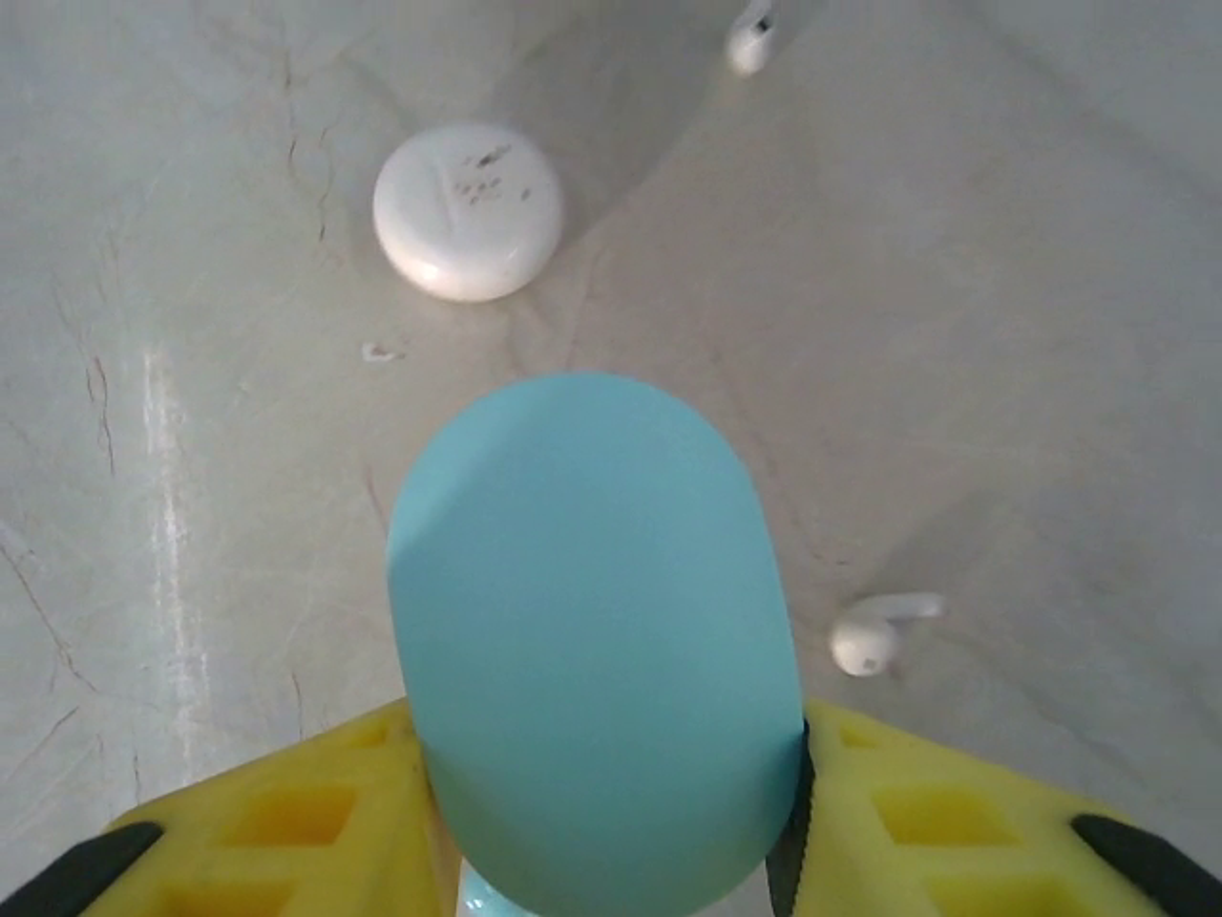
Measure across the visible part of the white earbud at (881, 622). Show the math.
Real span ≈ 1.4 cm
Endpoints: (861, 600), (900, 642)
Span in pixels = √((900 − 861)² + (642 − 600)²) = 57 px
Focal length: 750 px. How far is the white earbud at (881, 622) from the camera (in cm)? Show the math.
Depth = focal length × real span / span in pixels = 750 × 1.4 / 57 = 18.4 cm
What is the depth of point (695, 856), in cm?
7.6
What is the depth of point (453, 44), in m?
0.225
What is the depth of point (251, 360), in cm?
19.7
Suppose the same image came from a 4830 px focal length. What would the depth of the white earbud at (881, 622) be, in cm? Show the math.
Depth = focal length × real span / span in pixels = 4830 × 1.4 / 57 = 118.6 cm
